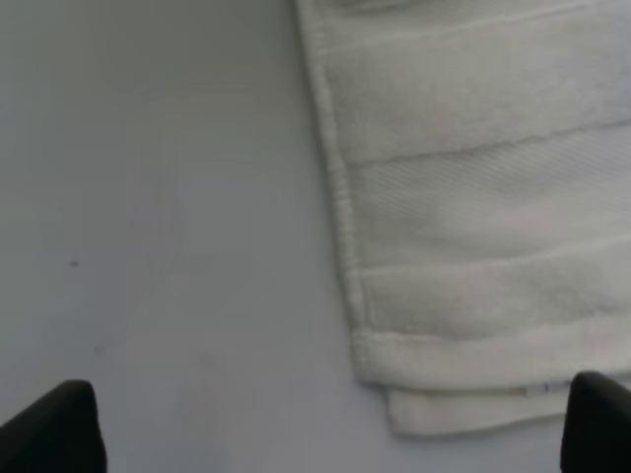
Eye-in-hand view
Give me the range from the camera to the spot at x=173, y=441.
Answer: It's roughly 0.177 metres from the lens.
Give me the range from the camera to the spot at x=247, y=424.
Answer: It's roughly 0.173 metres from the lens.
Give me the range from the camera to the spot at x=315, y=161.
Answer: It's roughly 0.150 metres from the lens.
Give me the range from the camera to the spot at x=399, y=168.
Answer: It's roughly 0.148 metres from the lens.
